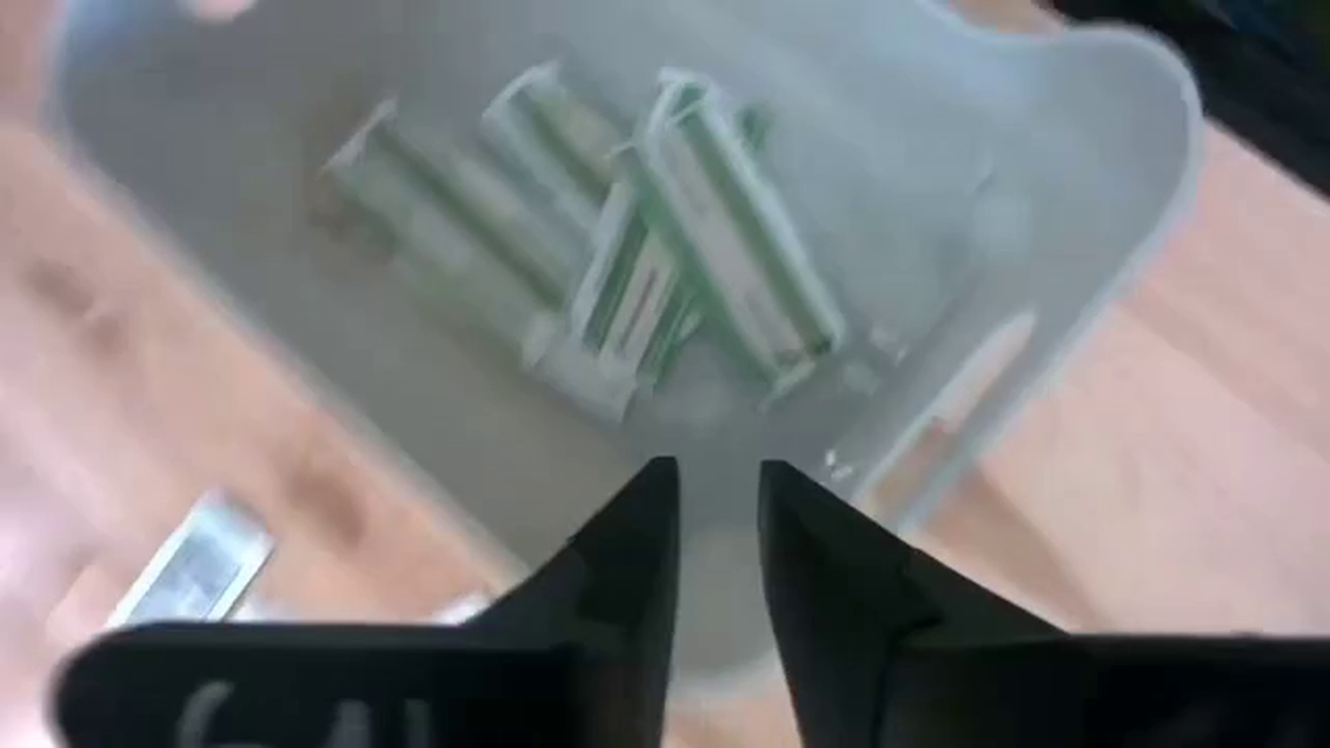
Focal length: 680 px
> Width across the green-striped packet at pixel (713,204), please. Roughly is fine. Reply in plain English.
The width of the green-striped packet at pixel (713,204) is 3cm.
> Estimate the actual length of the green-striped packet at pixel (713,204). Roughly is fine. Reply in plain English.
The maximum extent of the green-striped packet at pixel (713,204) is roughly 9cm.
